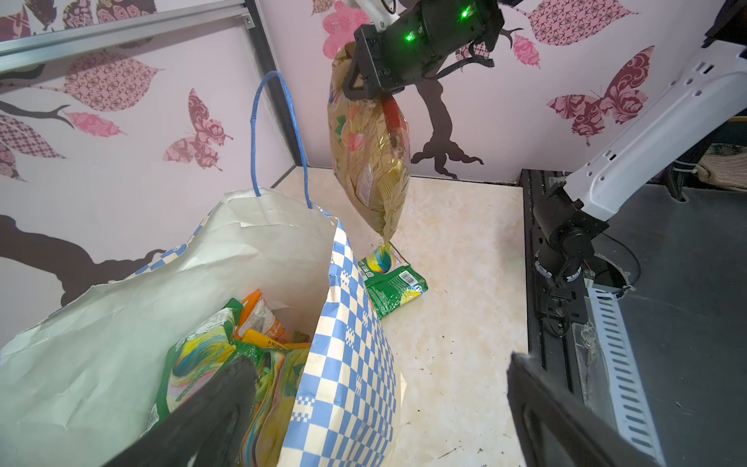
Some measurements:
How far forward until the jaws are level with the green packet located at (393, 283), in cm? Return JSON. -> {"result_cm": 32}
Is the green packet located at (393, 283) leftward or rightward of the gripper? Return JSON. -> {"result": "right"}
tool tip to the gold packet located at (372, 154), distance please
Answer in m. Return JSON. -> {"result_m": 0.29}
